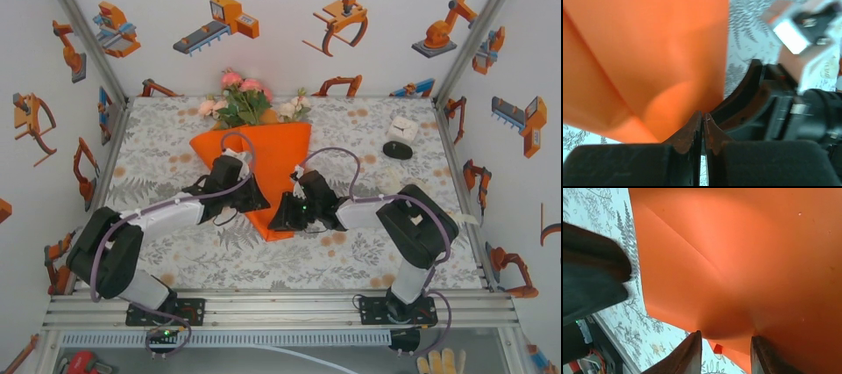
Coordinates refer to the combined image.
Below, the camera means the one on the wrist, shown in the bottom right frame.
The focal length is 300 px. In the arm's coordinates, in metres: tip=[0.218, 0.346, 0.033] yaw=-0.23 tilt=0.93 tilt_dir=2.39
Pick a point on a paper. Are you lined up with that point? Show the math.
Paper: at (826, 234)
Going straight down, the gripper lands at: (731, 338)
Gap right in the image ≈ 0.043 m
Gap up in the image ≈ 0.059 m
Image right, in the arm's axes = (cos(yaw), sin(yaw)) = (cos(-0.23), sin(-0.23)) = (0.974, -0.228)
Image up, in the arm's axes = (-sin(yaw), cos(yaw)) = (0.228, 0.974)
Move = gap right × image right + gap up × image up = 0.043 × (0.974, -0.228) + 0.059 × (0.228, 0.974) = (0.055, 0.048) m
Target = tip + move = (0.218, 0.346) + (0.055, 0.048) = (0.273, 0.394) m
Distance to move = √(0.055² + 0.048²) = 0.073 m
Lined up (within 0.02 m)? 0.073 ≥ 0.02, so no
